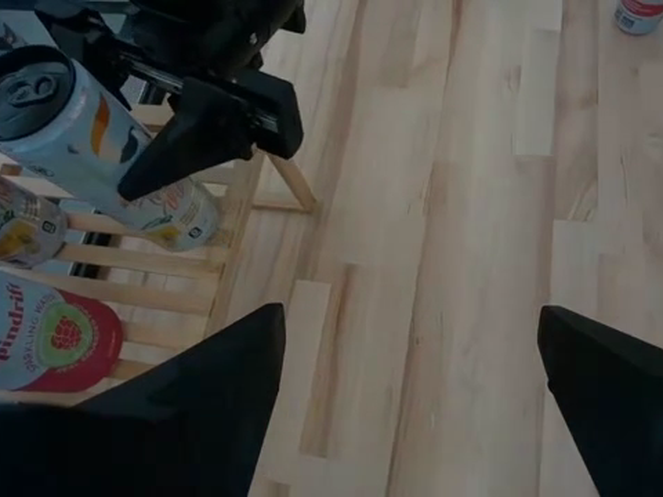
Q: Hey, is the can at (40, 109) within 40 centimetres of your fingertips right now? Answer yes or no.
A: Yes
Q: Is the target, the white canned beverage at (0, 221), left or right of where the fingers are?
A: Left
Q: How far in front of the tool tip does the white canned beverage at (0, 221) sit along the approach axis, ignoring sideways offset? Roughly is fine. Write numbers in words.
A: Twenty centimetres
